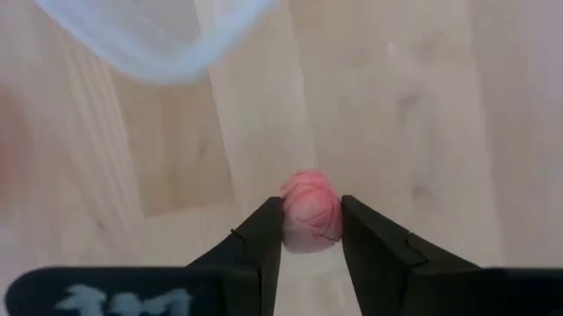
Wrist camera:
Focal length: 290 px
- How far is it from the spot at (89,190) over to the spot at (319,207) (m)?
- About 0.126m
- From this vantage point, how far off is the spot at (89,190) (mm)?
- About 149mm
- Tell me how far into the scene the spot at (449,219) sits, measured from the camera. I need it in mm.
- About 163mm
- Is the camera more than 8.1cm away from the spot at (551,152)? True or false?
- True
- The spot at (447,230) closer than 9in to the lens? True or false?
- True
